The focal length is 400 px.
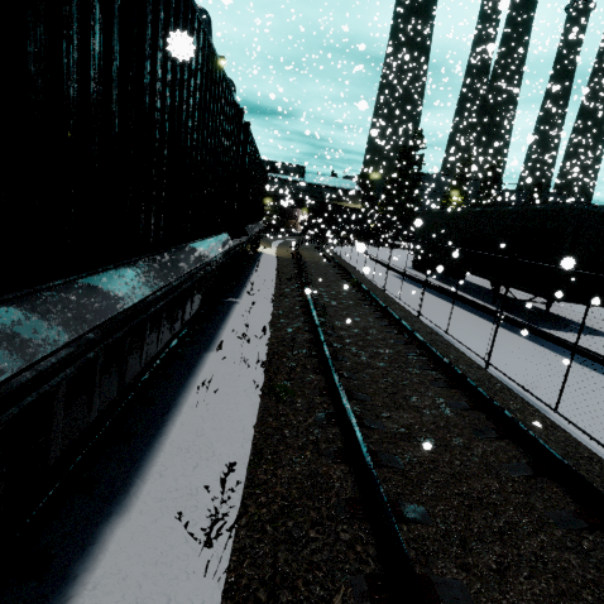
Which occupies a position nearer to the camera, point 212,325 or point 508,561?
point 508,561

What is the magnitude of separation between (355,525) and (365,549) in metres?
0.23

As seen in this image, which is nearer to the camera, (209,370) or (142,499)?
(142,499)

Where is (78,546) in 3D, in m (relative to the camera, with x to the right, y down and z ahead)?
(-1.38, 1.53, 2.51)

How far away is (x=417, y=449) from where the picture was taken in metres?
4.21

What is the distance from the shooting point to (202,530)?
8.45 feet

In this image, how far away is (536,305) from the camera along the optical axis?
17051 mm

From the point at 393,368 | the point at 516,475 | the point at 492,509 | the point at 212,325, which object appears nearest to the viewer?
the point at 492,509

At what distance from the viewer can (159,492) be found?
3.11 meters

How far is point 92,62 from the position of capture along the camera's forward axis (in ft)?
7.67

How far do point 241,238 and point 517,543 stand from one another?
8.89 meters

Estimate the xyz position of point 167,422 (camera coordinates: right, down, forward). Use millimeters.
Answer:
(-1325, 1205, 4015)

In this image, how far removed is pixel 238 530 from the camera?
9.70 feet

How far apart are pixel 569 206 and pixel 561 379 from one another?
6.20 meters

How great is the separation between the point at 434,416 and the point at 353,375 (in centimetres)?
139

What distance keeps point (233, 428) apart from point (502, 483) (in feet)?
9.05

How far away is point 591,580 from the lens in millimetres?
2722

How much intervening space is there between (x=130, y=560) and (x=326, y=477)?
1.65 m

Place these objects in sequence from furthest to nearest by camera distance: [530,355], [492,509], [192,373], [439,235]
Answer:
[439,235] > [530,355] > [192,373] > [492,509]

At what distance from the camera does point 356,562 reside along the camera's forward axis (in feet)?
8.65

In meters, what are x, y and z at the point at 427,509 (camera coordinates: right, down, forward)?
(1.06, 1.75, 3.27)

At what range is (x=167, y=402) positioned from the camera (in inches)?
174
